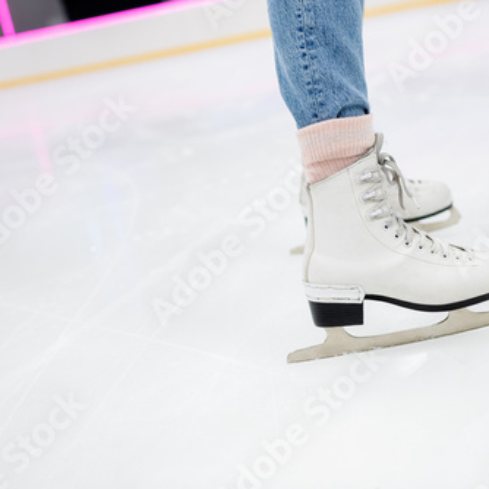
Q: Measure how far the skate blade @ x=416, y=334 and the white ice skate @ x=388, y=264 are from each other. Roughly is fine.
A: 9 centimeters
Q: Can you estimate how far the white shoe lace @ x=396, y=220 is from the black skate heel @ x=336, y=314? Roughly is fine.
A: 13 centimeters
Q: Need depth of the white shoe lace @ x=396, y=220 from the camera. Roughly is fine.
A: 113 centimeters
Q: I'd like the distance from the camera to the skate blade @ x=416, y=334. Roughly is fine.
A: 113 centimeters
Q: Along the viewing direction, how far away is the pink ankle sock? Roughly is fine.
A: 107 centimeters
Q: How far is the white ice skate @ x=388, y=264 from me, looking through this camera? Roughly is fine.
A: 112 centimeters
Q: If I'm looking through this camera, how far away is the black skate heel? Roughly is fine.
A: 113 centimeters
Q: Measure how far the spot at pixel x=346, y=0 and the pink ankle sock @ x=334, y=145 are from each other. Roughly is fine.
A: 16 centimeters
